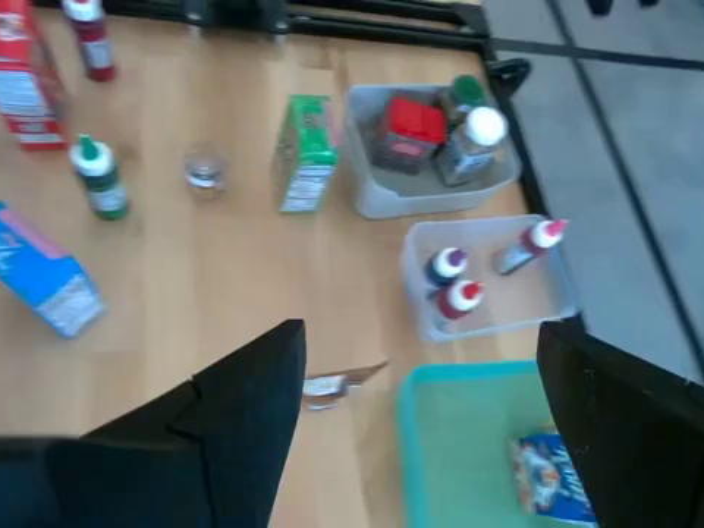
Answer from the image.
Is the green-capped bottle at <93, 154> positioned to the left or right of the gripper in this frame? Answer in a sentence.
Measured against the claw, the green-capped bottle at <93, 154> lies left.
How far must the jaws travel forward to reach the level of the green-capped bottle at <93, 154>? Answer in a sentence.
Moving straight along its axis, the tool tip reaches the level of the green-capped bottle at <93, 154> after 309 mm.
